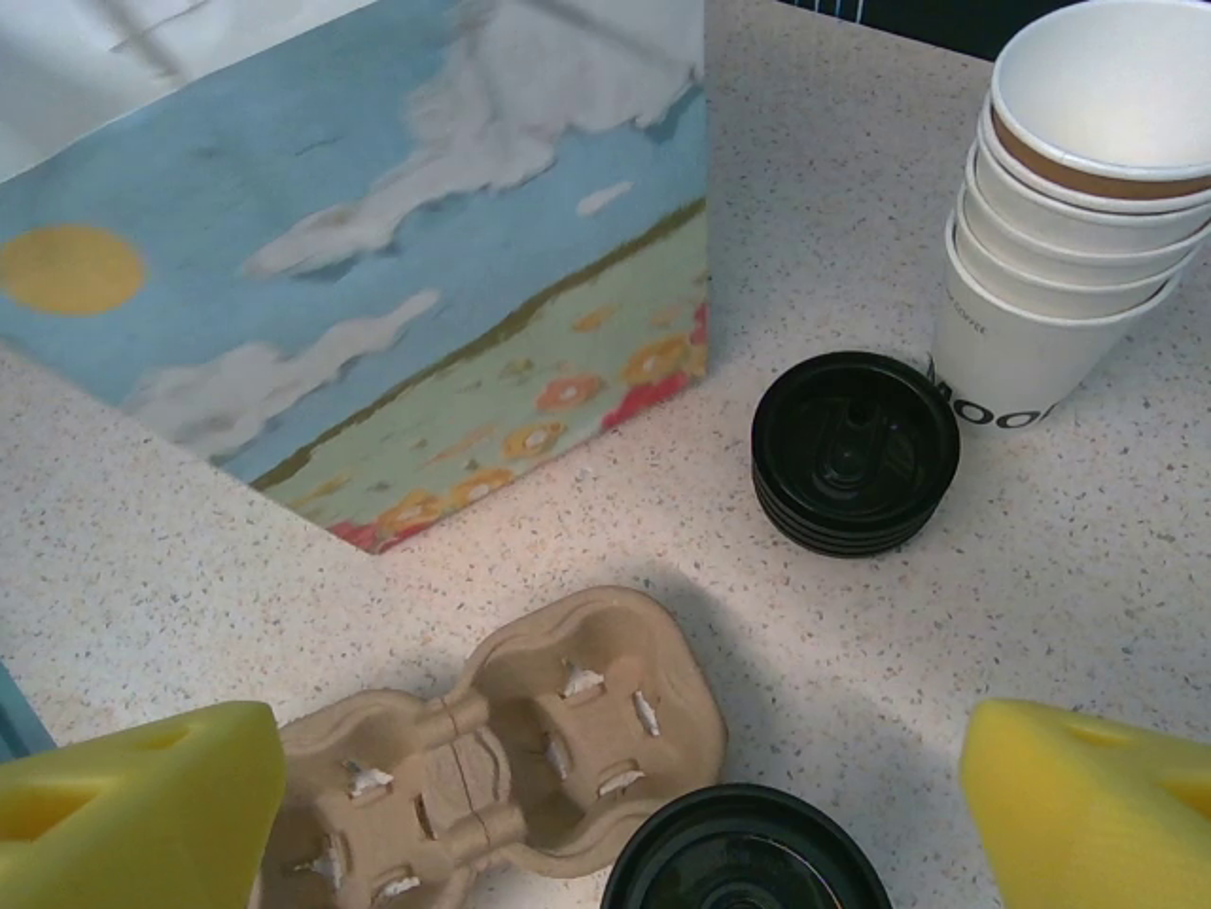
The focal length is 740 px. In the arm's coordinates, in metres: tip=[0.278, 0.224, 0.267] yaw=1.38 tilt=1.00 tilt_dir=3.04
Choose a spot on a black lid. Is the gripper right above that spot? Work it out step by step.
Black lid: at (729, 847)
Where the gripper would land: (691, 833)
Error right in the image: about 0.011 m
Error up in the image: about -0.004 m
Image right, in the arm's axes = (cos(yaw), sin(yaw)) = (cos(1.38), sin(1.38)) = (0.190, 0.982)
Image up, in the arm's axes = (-sin(yaw), cos(yaw)) = (-0.982, 0.190)
Move = error right * image right + error up * image up = 0.011 * (0.190, 0.982) + (-0.004) * (-0.982, 0.190) = (0.006, 0.010) m
Goal = tip + move = (0.278, 0.224) + (0.006, 0.010) = (0.284, 0.234) m
Distance to move = sqrt(0.006^2 + 0.010^2) = 0.012 m
Lined up (within 0.02 m)? 0.012 < 0.02, so yes
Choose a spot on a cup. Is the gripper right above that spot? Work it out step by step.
Cup: at (1007, 360)
Where the gripper would land: (691, 833)
Error right in the image: about 0.146 m
Error up in the image: about 0.180 m
Image right, in the arm's axes = (cos(yaw), sin(yaw)) = (cos(1.38), sin(1.38)) = (0.190, 0.982)
Image up, in the arm's axes = (-sin(yaw), cos(yaw)) = (-0.982, 0.190)
Move = error right * image right + error up * image up = 0.146 * (0.190, 0.982) + 0.180 * (-0.982, 0.190) = (-0.149, 0.178) m
Goal = tip + move = (0.278, 0.224) + (-0.149, 0.178) = (0.129, 0.402) m
Distance to move = sqrt((-0.149)^2 + 0.178^2) = 0.232 m
Lined up (within 0.02 m)? 0.232 >= 0.02, so no
